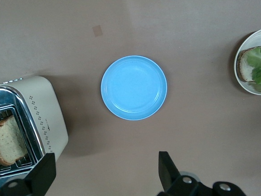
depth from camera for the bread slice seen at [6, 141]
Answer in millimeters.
371

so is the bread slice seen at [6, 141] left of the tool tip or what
yes

